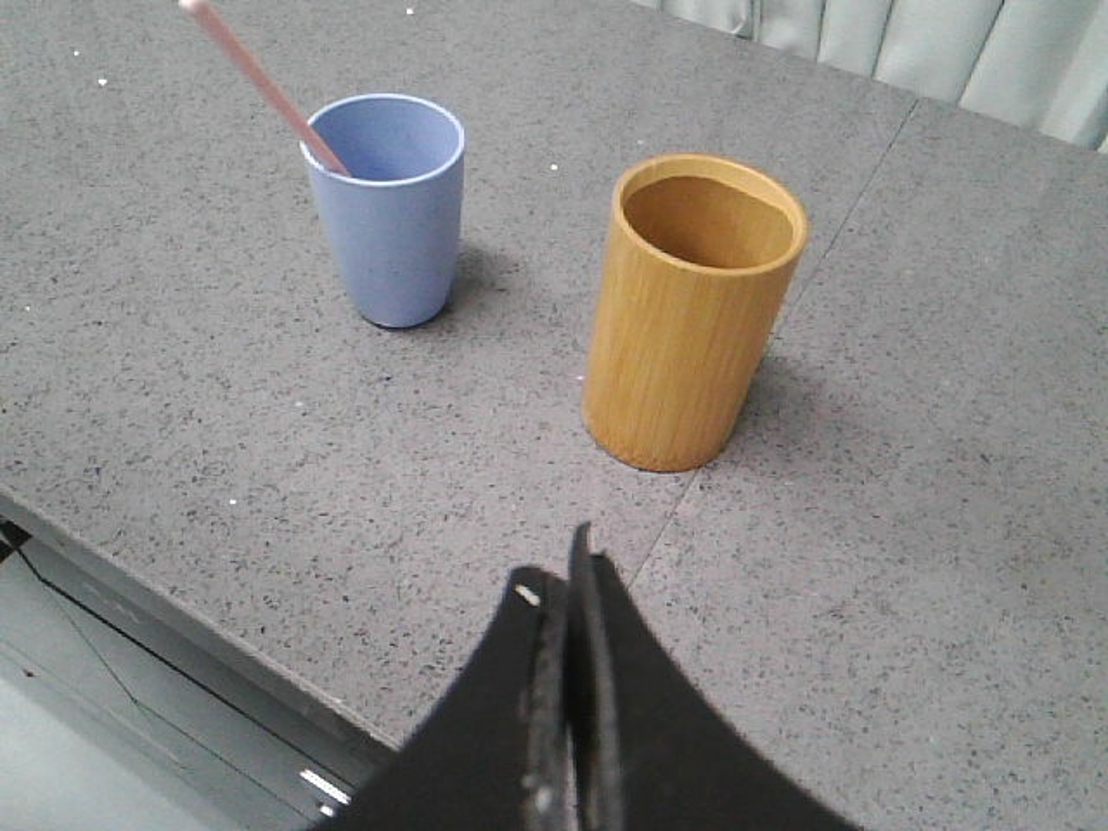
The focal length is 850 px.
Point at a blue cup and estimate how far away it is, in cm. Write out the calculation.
Location: (390, 215)
Endpoints: (382, 94), (382, 324)
Size in the image = 324 − 94 = 230 px
Physical size ≈ 11.9 cm
Distance from the camera = focal length × physical size / size in the image = 850 × 11.9 / 230 = 44.0 cm
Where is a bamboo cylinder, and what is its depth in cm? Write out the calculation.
Location: (705, 234)
Endpoints: (617, 458), (730, 161)
Size in the image = √((730 − 617)² + (458 − 161)²) = 318 px
Physical size ≈ 14.8 cm
Distance from the camera = focal length × physical size / size in the image = 850 × 14.8 / 318 = 39.6 cm
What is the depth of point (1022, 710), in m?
0.357
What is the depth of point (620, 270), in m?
0.352
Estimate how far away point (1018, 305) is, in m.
0.532
